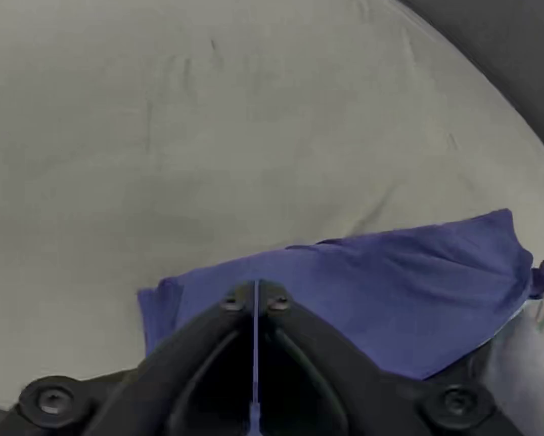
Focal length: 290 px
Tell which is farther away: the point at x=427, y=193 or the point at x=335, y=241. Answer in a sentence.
The point at x=427, y=193 is the farther one.
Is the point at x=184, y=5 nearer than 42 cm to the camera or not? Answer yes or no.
no
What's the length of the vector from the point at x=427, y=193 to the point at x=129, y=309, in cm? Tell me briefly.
approx 42.8 cm
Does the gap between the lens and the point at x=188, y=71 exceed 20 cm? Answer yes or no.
yes
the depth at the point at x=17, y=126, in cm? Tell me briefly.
29.3 cm, roughly.
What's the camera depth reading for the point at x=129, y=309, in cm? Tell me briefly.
Estimated at 24.6 cm.
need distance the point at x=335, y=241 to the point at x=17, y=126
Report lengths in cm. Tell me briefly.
roughly 46.3 cm
